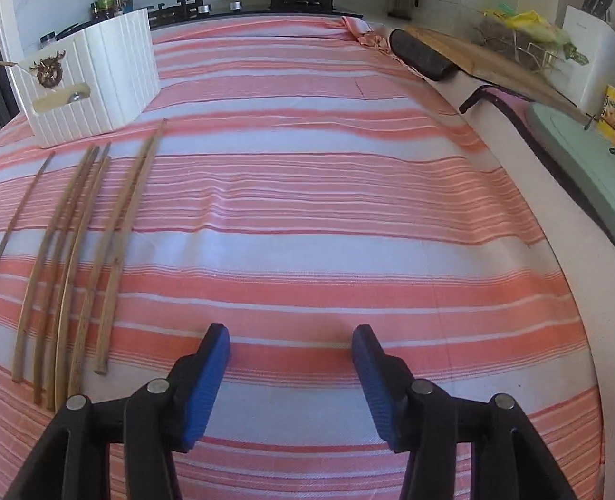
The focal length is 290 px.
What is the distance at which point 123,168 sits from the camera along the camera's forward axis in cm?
19.7

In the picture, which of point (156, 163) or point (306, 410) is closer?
point (306, 410)

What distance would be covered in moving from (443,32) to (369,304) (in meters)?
0.88

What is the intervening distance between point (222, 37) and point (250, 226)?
1.879ft

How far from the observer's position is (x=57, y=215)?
0.530ft

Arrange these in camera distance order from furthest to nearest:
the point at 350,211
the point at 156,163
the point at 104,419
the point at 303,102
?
the point at 303,102, the point at 156,163, the point at 350,211, the point at 104,419

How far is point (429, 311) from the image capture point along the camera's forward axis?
13.4 centimetres

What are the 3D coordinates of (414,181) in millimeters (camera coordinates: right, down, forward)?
(78, -50, 198)

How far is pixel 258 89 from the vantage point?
0.29 metres

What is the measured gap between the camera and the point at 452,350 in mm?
121

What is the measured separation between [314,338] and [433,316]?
0.197 ft

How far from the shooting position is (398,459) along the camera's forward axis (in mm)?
90

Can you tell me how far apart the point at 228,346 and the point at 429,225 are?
13.5 cm

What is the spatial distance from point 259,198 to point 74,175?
180 mm

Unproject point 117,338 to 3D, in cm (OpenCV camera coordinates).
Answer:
(-9.1, 4.3, 11.5)

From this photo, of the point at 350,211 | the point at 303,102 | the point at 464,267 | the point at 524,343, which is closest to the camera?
the point at 524,343

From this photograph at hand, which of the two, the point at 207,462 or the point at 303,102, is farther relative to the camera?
the point at 303,102

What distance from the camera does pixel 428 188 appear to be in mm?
194

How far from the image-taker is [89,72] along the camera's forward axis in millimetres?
184

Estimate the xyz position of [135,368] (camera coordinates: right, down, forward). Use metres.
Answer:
(-0.077, 0.054, 0.107)

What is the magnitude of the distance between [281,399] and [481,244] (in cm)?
14.7

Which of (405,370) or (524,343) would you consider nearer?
(405,370)

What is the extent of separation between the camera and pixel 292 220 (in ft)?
0.55
